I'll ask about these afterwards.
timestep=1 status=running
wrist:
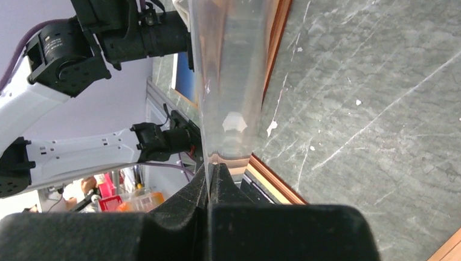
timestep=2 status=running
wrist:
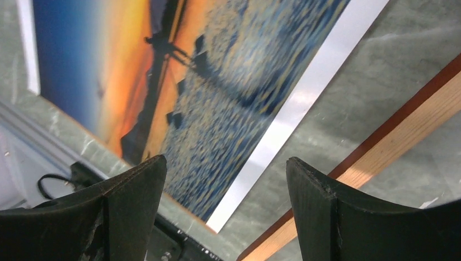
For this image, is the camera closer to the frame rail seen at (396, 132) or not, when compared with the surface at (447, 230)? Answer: no
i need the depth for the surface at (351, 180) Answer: 0.163 metres
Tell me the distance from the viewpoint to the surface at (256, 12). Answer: 0.154 metres
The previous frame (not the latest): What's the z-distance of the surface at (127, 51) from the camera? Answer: 0.338 metres
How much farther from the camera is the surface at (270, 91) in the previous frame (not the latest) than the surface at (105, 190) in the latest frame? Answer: 0.341 metres
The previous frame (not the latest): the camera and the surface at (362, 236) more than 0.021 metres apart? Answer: yes
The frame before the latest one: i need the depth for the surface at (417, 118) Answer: 0.273 metres
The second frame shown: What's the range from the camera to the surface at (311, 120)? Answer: 0.170 metres
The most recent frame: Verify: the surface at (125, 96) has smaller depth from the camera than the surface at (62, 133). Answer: yes
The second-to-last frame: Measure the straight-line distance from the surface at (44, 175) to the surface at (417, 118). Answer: 0.561 metres
